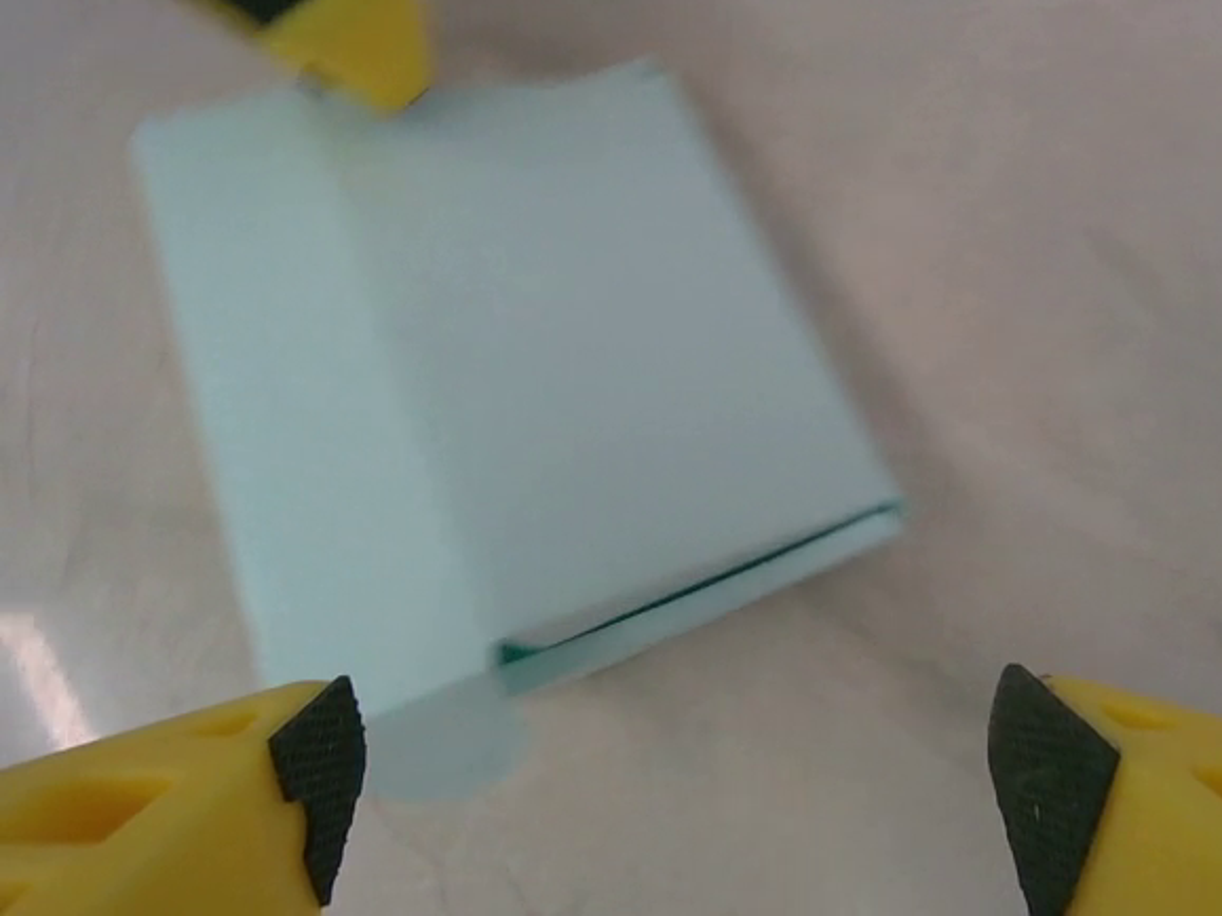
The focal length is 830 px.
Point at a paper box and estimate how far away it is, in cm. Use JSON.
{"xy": [551, 389], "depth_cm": 18.3}
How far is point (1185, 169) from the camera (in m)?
0.286
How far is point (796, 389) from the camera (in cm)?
20.2
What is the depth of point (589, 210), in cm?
21.0
